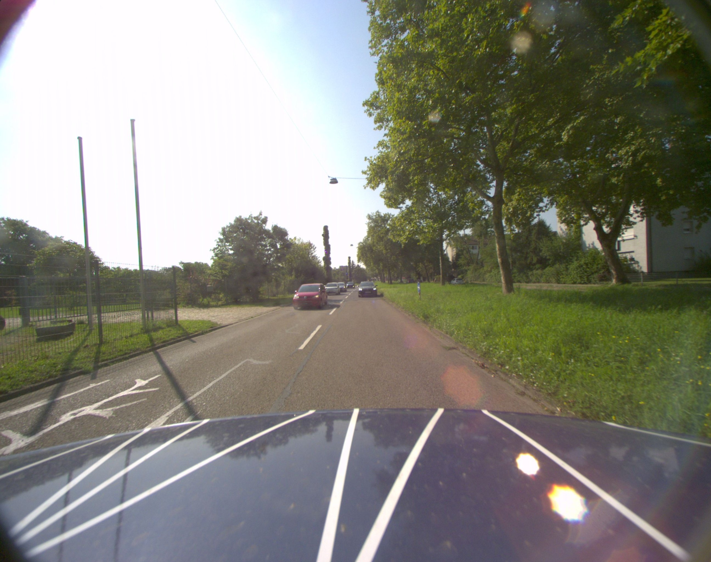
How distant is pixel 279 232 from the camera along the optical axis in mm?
24802

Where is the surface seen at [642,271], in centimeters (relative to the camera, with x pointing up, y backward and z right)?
(126, -2520, 2877)

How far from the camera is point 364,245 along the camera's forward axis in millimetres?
54681

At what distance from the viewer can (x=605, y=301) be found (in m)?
7.57

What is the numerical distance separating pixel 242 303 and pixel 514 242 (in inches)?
1628

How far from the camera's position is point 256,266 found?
21347mm

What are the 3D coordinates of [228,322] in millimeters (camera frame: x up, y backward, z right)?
(-1684, -11026, -5651)

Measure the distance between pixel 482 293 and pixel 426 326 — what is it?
8496 mm

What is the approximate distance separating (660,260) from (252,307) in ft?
134

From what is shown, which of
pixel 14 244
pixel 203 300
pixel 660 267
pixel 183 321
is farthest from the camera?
pixel 14 244

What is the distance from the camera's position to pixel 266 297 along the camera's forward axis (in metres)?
27.8

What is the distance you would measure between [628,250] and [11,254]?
316 ft

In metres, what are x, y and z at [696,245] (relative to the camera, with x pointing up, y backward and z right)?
(4.02, -26.40, 35.95)

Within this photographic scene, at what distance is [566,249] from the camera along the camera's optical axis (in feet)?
104

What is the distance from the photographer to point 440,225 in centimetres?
1957

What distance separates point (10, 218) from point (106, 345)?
2770 inches

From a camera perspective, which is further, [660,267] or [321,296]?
[660,267]

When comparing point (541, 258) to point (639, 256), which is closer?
point (639, 256)

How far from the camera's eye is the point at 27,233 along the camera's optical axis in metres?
45.5

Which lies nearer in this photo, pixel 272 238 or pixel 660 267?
pixel 272 238

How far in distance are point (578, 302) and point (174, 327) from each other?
1326 cm

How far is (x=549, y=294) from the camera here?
990 centimetres

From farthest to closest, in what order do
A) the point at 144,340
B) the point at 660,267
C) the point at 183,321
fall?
the point at 660,267 > the point at 183,321 > the point at 144,340
